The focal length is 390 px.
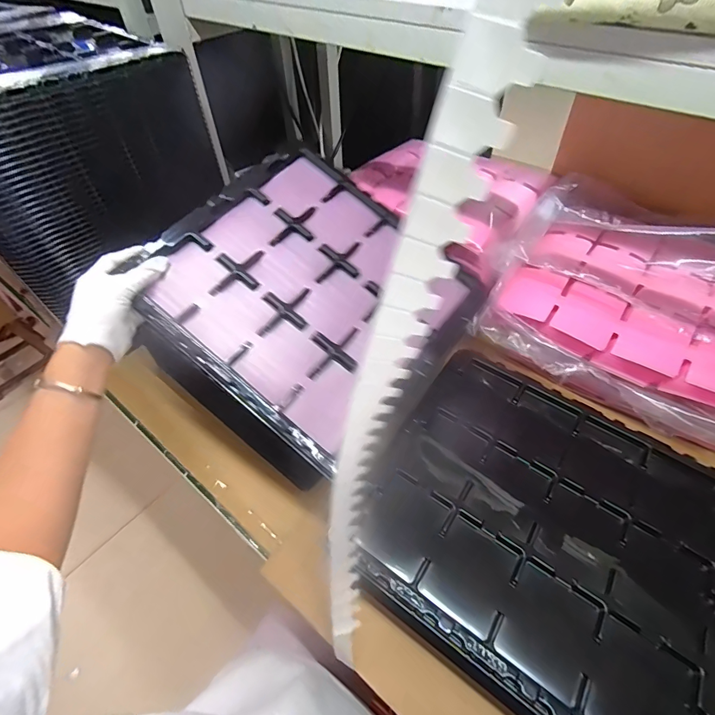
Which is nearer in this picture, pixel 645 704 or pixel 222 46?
pixel 645 704

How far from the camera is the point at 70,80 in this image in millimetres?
465

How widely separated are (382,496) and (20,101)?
604 mm

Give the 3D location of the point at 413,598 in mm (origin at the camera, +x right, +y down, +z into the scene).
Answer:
(56, 238, 389)

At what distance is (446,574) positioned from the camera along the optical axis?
0.414m

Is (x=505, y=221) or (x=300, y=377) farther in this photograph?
(x=505, y=221)

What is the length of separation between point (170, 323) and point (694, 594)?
0.627m

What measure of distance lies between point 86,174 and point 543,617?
2.537 feet

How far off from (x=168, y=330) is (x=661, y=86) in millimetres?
522

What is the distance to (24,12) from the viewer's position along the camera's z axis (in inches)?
26.63

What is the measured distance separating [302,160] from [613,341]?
49.8 centimetres

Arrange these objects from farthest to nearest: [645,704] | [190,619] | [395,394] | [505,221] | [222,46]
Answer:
[190,619] → [222,46] → [505,221] → [645,704] → [395,394]

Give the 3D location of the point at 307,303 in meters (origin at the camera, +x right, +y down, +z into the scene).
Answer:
(-0.064, -0.069, 0.504)

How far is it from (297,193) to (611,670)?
0.632m

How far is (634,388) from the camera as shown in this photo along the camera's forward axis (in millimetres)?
483

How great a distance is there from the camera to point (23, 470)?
0.382 metres

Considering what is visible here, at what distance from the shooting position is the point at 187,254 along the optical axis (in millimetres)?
502

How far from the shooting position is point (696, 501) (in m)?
0.461

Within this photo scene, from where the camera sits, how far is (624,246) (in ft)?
1.989

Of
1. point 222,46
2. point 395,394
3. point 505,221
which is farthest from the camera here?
point 222,46

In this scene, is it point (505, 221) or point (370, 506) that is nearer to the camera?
point (370, 506)

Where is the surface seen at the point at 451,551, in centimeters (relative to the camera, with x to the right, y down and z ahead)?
(10.3, 21.2, 42.7)

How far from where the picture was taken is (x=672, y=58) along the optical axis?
297 mm
